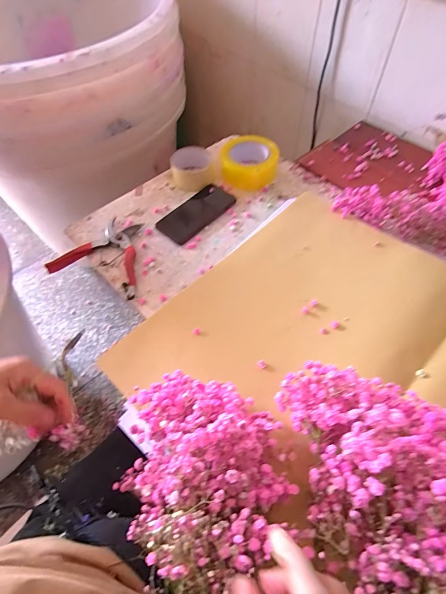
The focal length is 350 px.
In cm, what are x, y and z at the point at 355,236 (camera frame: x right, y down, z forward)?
(23.6, -10.8, 61.9)

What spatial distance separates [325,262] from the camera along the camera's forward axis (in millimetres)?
593

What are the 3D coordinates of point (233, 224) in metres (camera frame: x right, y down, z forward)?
(0.021, -0.140, 0.674)

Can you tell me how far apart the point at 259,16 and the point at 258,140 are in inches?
22.55

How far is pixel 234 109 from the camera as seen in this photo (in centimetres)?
137.1

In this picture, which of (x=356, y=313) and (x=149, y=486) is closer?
(x=149, y=486)

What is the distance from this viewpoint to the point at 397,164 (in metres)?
0.78

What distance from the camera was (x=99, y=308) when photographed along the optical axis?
131.7 cm

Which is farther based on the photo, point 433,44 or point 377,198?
point 433,44

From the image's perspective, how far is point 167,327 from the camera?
0.52 m

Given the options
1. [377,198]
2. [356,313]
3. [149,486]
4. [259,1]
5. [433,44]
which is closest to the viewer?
[149,486]

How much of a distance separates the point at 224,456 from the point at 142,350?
21.8 centimetres

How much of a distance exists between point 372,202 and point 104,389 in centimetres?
95.6

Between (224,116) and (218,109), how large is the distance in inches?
1.53

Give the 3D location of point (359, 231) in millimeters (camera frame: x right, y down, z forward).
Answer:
(246, -118, 626)

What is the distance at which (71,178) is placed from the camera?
35.22 inches

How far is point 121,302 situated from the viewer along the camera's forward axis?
52.18 inches

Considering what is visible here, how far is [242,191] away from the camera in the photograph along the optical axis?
72.2 cm

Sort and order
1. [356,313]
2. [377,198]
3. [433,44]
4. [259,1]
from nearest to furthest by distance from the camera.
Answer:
[356,313]
[377,198]
[433,44]
[259,1]

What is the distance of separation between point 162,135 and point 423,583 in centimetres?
102.9

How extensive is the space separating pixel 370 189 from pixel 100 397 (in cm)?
97.3

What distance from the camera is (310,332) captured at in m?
0.51

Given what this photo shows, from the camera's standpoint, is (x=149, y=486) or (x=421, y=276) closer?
(x=149, y=486)
